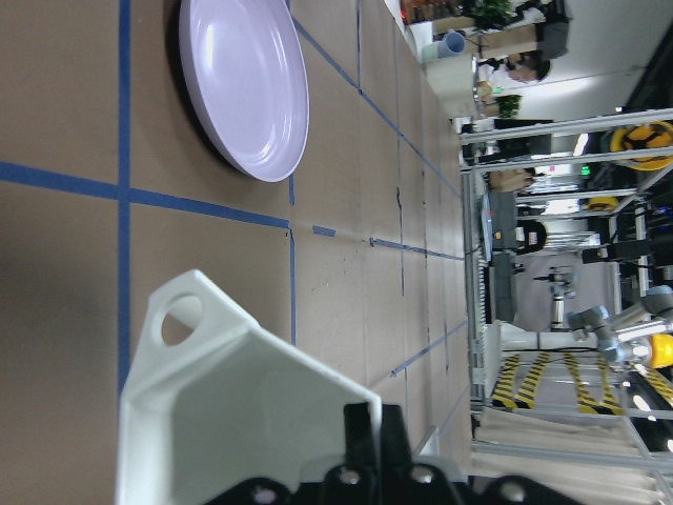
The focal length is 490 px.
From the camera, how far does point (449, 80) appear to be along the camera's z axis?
1493 millimetres

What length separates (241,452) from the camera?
0.716 ft

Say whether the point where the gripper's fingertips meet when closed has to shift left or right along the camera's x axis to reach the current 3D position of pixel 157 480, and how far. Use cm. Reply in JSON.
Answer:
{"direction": "left", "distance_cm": 8.5}

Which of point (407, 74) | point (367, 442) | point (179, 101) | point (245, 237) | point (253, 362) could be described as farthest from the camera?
point (407, 74)

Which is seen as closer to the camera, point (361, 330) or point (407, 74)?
point (361, 330)

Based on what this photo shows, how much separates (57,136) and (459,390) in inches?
62.49

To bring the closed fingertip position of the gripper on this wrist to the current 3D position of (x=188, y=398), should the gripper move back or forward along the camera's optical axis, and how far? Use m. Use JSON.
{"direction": "forward", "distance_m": 0.056}

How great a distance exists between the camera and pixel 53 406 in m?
0.265

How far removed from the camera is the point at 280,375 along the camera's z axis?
0.216m

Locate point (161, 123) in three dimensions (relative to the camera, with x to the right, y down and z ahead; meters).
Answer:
(-0.130, -0.093, 0.352)

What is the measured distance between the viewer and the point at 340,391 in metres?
0.201

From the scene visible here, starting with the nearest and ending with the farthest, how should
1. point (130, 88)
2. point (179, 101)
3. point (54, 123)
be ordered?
point (54, 123)
point (130, 88)
point (179, 101)

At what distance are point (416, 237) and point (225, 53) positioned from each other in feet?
2.563

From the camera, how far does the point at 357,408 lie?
5.98 inches

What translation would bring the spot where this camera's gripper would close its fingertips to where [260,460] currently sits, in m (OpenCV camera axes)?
(-0.048, 0.035, 0.058)

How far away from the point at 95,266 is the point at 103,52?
0.136 metres

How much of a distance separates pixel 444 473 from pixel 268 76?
45.0 cm

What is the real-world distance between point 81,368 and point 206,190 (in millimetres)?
170

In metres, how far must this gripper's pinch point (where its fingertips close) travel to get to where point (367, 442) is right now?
0.031

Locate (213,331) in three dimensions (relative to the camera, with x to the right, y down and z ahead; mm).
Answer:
(-56, 35, 213)

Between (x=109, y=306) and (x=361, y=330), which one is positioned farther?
(x=361, y=330)

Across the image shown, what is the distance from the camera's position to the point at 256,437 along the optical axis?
220mm

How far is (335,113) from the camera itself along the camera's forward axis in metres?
0.680

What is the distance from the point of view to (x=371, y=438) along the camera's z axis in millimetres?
133

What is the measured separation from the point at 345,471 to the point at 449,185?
1589 millimetres

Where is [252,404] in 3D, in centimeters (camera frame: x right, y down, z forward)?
(-4.0, 7.0, 22.2)

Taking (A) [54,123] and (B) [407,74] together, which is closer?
(A) [54,123]
